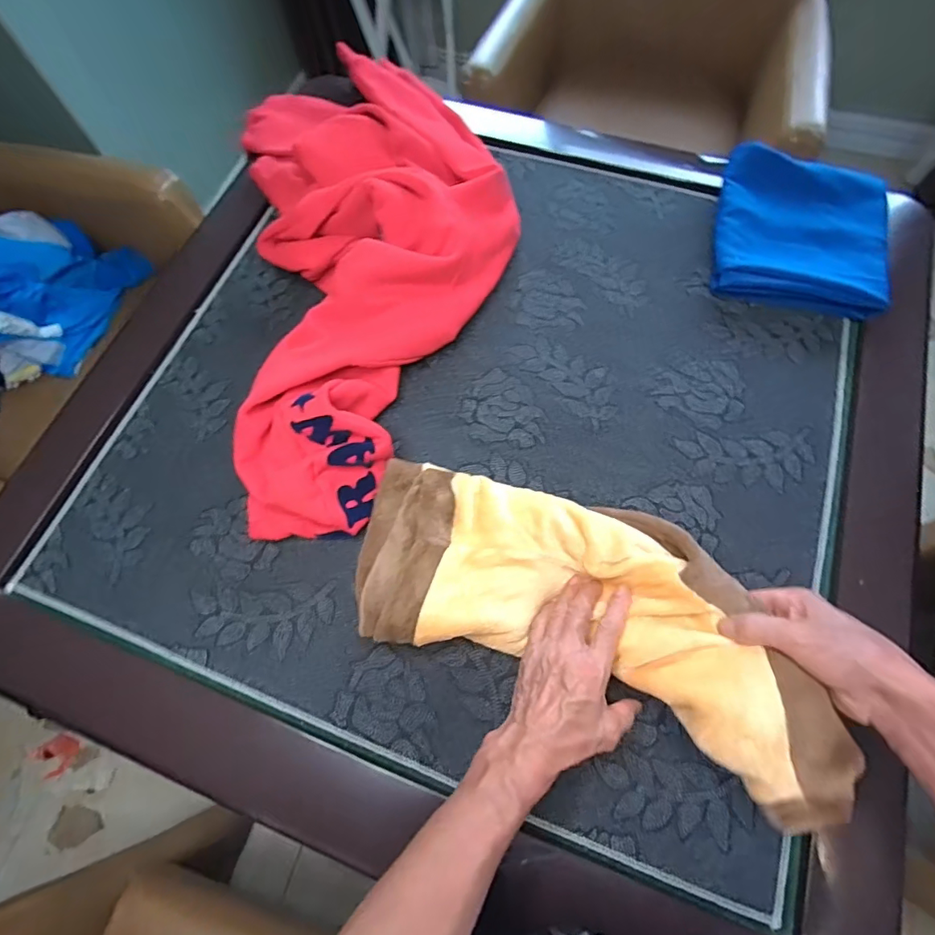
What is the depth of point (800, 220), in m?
0.59
